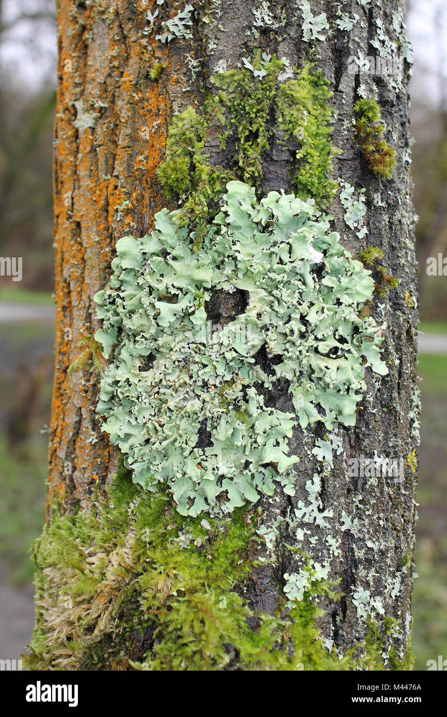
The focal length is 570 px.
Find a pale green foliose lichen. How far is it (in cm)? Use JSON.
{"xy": [224, 365], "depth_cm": 23.0}
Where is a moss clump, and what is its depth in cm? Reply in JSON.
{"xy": [163, 592], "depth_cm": 22.5}
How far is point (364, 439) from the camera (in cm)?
24.0
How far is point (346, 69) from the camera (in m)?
0.234
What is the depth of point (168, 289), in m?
0.233
